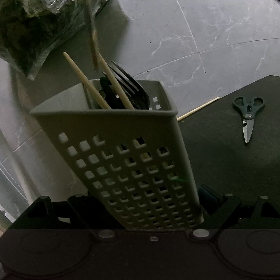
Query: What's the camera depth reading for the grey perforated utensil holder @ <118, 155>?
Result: In this image, the depth of the grey perforated utensil holder @ <118, 155> is roughly 9.2cm.
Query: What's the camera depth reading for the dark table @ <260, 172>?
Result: In this image, the depth of the dark table @ <260, 172> is roughly 17.1cm.
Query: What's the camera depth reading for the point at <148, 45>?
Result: In this image, the depth of the point at <148, 45> is roughly 55.2cm.
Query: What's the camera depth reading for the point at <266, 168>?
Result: In this image, the depth of the point at <266, 168> is roughly 17.1cm.
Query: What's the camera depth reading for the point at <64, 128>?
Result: In this image, the depth of the point at <64, 128> is roughly 8.4cm.
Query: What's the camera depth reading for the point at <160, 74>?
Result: In this image, the depth of the point at <160, 74> is roughly 60.8cm.
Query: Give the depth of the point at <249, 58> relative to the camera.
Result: The point at <249, 58> has a depth from the camera of 57.8cm.
